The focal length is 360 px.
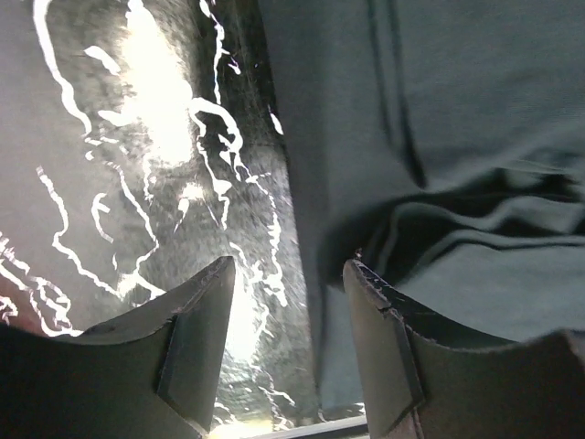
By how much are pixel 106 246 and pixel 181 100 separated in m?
0.088

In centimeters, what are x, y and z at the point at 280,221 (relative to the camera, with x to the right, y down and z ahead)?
(-0.7, -0.1, 18.4)

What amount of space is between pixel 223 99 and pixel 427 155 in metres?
0.091

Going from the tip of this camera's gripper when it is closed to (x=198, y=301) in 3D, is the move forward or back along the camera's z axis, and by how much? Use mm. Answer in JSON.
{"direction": "back", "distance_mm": 53}

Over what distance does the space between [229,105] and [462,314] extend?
7.20 inches

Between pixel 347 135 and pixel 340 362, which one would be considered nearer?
pixel 347 135

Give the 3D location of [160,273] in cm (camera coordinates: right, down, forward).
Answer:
(-7.3, 2.7, 19.5)

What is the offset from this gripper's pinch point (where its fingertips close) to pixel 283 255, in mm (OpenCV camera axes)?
(-4, -1, 49)

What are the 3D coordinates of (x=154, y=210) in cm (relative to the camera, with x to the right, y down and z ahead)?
(-6.7, -0.6, 17.1)

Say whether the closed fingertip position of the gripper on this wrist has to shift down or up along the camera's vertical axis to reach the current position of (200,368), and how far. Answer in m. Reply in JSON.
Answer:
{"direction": "down", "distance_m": 0.021}

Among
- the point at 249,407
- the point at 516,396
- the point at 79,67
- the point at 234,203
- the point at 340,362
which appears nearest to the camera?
the point at 516,396

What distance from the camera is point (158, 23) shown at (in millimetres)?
125

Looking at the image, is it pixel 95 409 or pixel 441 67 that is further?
pixel 441 67

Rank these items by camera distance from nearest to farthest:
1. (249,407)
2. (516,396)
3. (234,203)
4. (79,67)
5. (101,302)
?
(516,396) → (79,67) → (234,203) → (101,302) → (249,407)

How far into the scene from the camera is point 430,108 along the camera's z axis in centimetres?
14.6

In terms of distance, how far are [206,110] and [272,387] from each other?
221 millimetres

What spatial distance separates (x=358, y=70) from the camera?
5.42 inches

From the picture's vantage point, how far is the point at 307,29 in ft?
0.426

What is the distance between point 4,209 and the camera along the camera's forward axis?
0.161m

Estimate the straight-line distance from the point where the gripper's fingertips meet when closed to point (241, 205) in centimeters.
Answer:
4.5

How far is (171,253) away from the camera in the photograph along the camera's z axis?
18.8 cm

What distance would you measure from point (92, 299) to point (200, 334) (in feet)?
0.446

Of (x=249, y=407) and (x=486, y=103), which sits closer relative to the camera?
(x=486, y=103)

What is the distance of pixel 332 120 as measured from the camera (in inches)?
5.92

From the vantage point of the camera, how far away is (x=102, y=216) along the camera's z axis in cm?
16.9

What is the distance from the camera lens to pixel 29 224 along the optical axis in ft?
0.548

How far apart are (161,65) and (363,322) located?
0.118 meters
